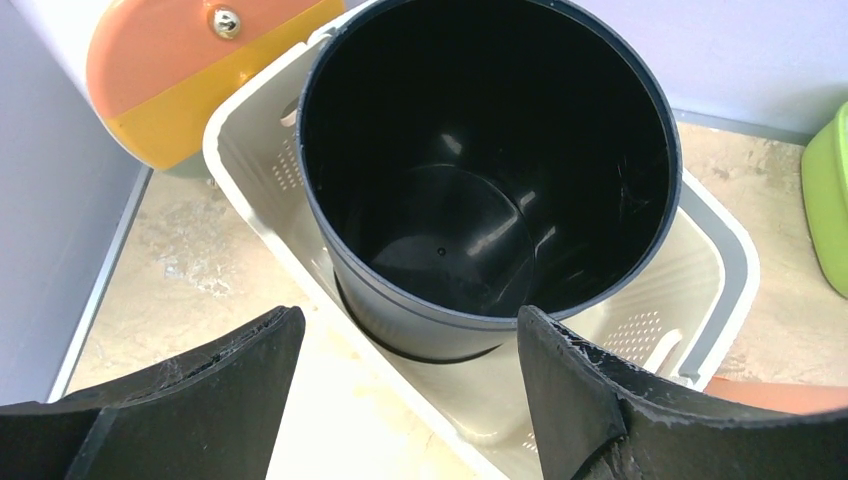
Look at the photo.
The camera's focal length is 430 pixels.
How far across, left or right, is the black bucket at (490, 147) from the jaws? Right: 7.0 cm.
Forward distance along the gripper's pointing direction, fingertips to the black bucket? 29.1 cm.
